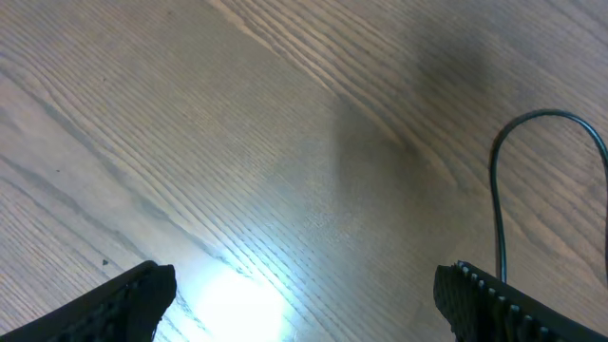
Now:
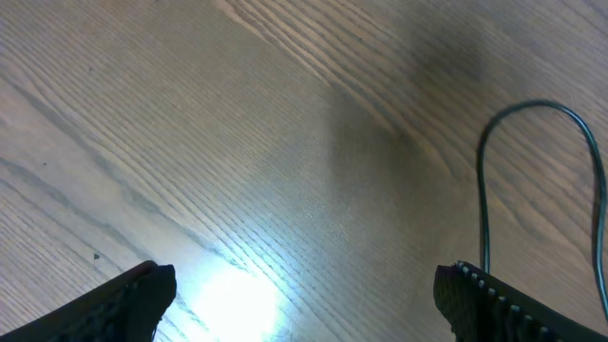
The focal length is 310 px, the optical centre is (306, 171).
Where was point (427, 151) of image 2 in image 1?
[433, 162]
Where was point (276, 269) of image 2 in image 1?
[282, 278]
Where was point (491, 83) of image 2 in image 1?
[497, 95]
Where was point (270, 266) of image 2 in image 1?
[275, 275]
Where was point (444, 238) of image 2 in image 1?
[450, 250]
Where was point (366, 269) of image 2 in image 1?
[371, 279]
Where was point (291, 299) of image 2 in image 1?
[296, 308]
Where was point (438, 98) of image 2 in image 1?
[444, 110]
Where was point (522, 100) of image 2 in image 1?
[528, 112]
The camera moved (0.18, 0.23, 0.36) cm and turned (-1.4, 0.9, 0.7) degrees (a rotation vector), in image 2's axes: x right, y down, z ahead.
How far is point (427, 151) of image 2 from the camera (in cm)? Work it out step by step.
Same point in image 1: (433, 162)
Lens distortion: small
With the camera's turn undone = (433, 162) rotated by (1.4, -0.9, -0.7) degrees = (427, 153)
Parallax in y = 153 - 151 = 2 px, too small to triangulate
Depth ≈ 28.4 cm
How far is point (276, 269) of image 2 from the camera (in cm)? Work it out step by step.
Same point in image 1: (282, 278)
Lens distortion: small
With the camera's turn undone = (282, 278) rotated by (1.4, -0.9, -0.7) degrees = (279, 270)
Parallax in x = 279 - 276 = 3 px, too small to triangulate
Depth ≈ 28.1 cm
